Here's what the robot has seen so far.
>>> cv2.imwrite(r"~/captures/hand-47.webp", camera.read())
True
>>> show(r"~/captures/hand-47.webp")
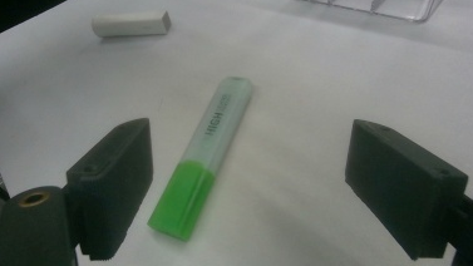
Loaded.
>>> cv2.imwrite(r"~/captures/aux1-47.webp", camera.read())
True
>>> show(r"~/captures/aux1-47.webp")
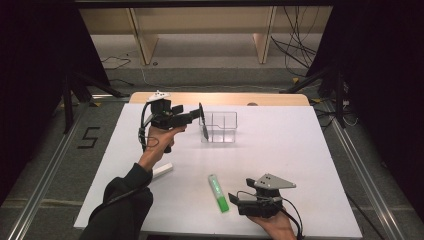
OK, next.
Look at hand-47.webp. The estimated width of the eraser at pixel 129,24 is 0.024 meters.
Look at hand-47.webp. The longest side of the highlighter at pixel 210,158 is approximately 0.116 meters.
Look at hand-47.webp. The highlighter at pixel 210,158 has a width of 0.024 meters.
